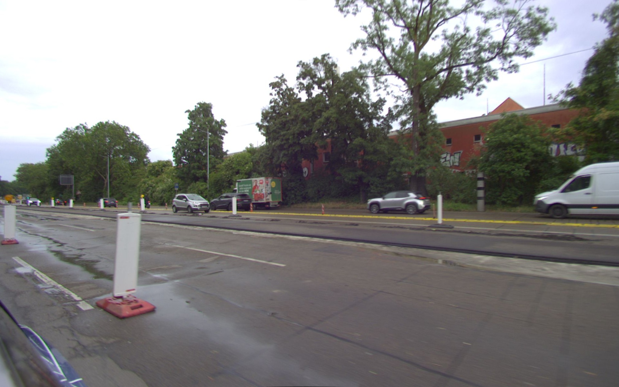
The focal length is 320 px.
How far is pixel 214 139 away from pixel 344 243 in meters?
39.1

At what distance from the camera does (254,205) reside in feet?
91.9

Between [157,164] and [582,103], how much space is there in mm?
60648

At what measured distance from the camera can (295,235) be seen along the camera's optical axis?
1212 centimetres

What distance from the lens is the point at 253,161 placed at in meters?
37.6

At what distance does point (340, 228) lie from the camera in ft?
43.7

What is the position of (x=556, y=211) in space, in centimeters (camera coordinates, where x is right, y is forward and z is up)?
(1213, 1549, -89)

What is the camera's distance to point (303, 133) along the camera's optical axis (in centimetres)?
2704

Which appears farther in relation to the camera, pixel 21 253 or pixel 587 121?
pixel 587 121

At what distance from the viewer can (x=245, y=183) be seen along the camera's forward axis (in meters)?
31.2

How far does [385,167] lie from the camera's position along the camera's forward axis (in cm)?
2773

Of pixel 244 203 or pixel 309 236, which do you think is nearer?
pixel 309 236

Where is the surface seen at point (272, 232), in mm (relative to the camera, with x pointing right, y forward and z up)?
(-1352, 13432, -1624)

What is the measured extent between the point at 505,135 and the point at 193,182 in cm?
3767

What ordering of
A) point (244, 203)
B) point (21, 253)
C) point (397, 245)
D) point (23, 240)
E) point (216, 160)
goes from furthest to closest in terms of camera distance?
point (216, 160) → point (244, 203) → point (23, 240) → point (21, 253) → point (397, 245)

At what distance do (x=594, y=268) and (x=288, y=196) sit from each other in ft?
86.2

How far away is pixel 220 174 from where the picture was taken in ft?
137

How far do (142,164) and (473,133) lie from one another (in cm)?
6788

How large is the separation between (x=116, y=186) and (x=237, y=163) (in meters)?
42.9

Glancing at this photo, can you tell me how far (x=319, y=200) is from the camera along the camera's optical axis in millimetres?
31213

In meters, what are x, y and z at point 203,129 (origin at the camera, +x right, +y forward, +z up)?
(-13.75, 43.67, 8.37)

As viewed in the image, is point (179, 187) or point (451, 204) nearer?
point (451, 204)

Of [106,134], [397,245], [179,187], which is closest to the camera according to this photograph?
[397,245]
